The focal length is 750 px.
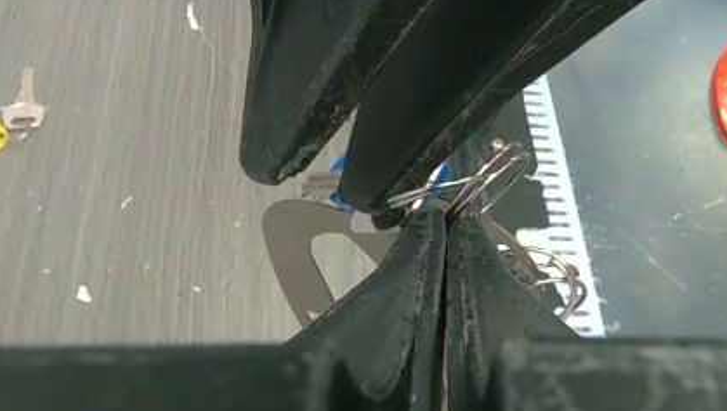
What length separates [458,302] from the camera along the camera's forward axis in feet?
0.312

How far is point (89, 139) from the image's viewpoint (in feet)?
1.711

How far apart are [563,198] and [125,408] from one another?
0.524 metres

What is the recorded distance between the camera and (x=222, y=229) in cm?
49.7

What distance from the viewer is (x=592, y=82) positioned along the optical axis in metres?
0.599

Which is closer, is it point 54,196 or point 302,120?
point 302,120

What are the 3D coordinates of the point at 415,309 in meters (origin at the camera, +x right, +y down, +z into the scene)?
(0.007, 0.013, 0.094)

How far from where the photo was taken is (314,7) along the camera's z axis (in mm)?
126

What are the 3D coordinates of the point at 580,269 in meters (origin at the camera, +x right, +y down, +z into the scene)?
(0.149, 0.044, 0.505)

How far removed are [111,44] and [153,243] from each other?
17.2cm

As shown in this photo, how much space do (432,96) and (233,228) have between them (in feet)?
1.228

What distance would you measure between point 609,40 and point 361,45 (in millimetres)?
568

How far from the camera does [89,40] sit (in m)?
0.565

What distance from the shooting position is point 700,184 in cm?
55.4

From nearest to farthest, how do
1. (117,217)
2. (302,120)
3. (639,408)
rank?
(639,408), (302,120), (117,217)

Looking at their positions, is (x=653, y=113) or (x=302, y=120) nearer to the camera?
(x=302, y=120)

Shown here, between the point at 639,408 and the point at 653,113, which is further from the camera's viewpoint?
the point at 653,113

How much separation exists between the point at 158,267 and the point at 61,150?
4.35 inches

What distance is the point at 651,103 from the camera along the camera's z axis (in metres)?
0.593

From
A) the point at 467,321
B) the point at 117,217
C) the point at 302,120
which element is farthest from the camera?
the point at 117,217

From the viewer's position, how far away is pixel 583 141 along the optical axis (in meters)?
0.565

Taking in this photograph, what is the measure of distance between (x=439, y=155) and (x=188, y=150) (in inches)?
15.98

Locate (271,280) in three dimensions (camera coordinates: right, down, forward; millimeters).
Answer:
(-55, 45, 483)
